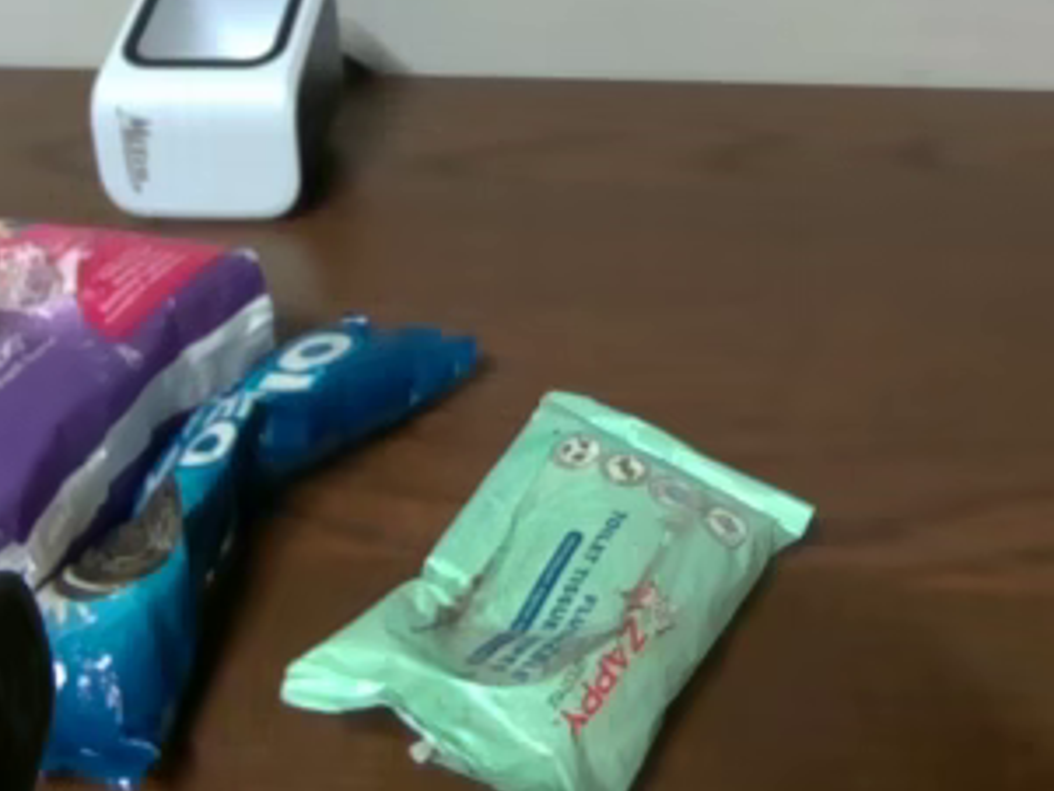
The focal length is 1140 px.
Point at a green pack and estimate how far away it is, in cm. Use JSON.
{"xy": [527, 652], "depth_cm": 25.7}
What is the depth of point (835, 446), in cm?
36.4
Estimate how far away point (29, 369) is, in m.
0.307
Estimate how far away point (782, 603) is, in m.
0.309
